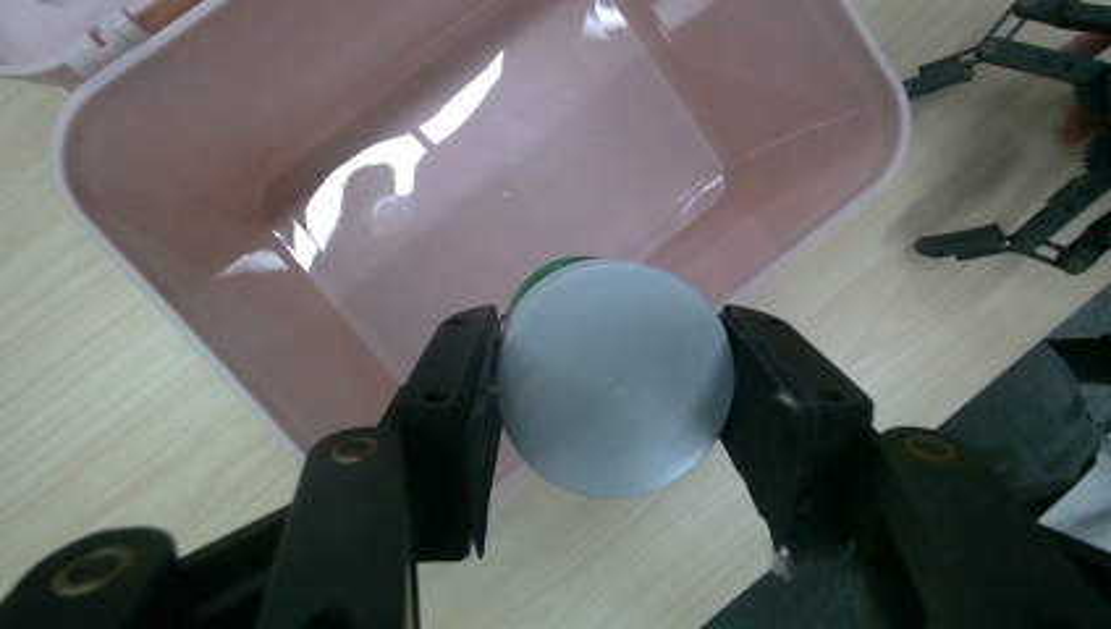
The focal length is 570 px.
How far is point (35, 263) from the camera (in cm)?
25.9
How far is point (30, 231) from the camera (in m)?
0.257
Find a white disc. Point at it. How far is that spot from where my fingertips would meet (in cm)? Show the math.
Where the fingertips would meet: at (604, 352), depth ≈ 11.4 cm
White disc: at (614, 362), depth ≈ 8.9 cm
Ahead = object depth − fingertip depth = 8.9 − 11.4 = -2.5 cm
Right of the fingertips ≈ 0.0 cm
Down from the fingertips ≈ 0.0 cm
Total distance = √(ahead² + right² + down²) = √((-2.5)² + 0.0² + 0.0²) = 2.5 cm
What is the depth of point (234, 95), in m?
0.197
